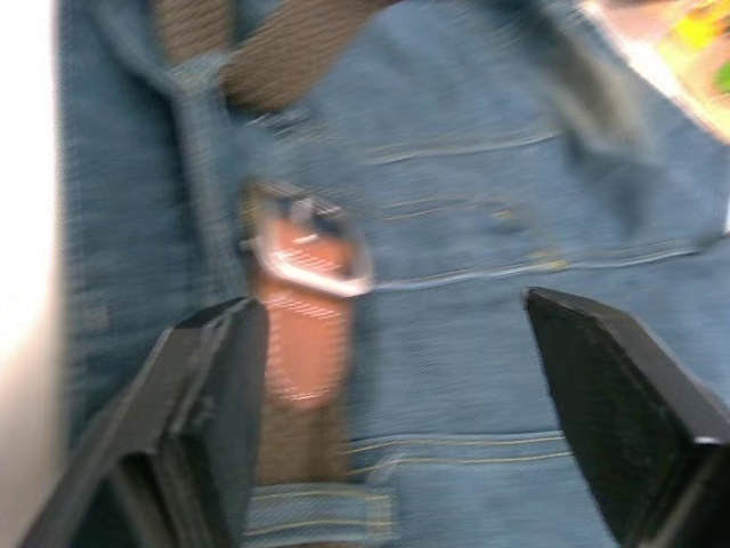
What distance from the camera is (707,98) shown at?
41.7 cm

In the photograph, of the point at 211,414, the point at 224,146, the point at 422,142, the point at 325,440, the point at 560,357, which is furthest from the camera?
the point at 422,142

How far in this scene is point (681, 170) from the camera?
268mm

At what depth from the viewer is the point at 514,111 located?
0.27 metres

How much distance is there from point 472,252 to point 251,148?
0.10m

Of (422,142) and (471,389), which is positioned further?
(422,142)

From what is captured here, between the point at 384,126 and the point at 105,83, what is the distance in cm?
11.7

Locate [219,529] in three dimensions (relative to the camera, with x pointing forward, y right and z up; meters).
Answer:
(0.065, -0.021, -0.037)

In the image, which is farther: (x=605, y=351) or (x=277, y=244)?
(x=277, y=244)

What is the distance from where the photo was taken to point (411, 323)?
16.2cm

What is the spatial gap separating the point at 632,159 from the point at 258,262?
0.24 meters

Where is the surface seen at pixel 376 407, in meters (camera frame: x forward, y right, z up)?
(0.143, 0.004, -0.042)

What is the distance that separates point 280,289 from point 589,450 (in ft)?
0.28

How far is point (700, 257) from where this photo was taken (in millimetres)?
241

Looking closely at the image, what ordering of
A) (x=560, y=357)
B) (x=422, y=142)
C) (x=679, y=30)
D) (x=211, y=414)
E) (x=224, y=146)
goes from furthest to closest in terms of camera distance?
(x=679, y=30) > (x=422, y=142) > (x=224, y=146) > (x=560, y=357) > (x=211, y=414)

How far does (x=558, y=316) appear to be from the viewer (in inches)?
3.45

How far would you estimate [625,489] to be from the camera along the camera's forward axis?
0.07 meters

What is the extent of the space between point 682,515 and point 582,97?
0.962ft

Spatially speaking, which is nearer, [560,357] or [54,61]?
[560,357]

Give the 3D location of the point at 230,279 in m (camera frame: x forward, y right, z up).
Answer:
(0.135, -0.040, -0.001)

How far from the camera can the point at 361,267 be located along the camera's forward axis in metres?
0.16

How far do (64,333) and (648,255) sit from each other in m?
0.26

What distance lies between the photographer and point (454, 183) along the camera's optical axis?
21.0 centimetres
